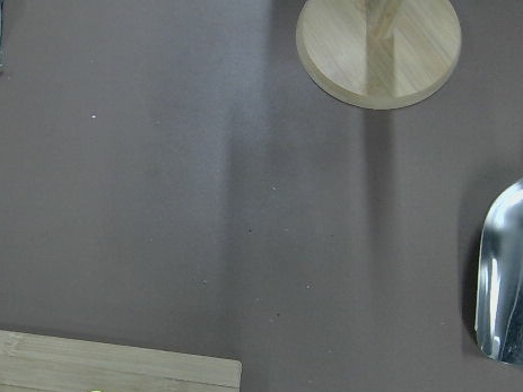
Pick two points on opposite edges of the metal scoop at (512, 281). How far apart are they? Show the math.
Real span ≈ 13.7 cm
Opposite edges: (512, 185), (512, 363)
Apparent span = 363 - 185 = 178 px
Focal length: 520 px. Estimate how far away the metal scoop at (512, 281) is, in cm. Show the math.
Distance = focal length * real span / apparent span = 520 * 13.7 / 178 = 40.0 cm
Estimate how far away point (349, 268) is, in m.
0.44
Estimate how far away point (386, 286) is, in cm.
43.2
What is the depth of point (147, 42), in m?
0.51
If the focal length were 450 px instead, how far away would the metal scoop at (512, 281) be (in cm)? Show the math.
Distance = focal length * real span / apparent span = 450 * 13.7 / 178 = 34.6 cm
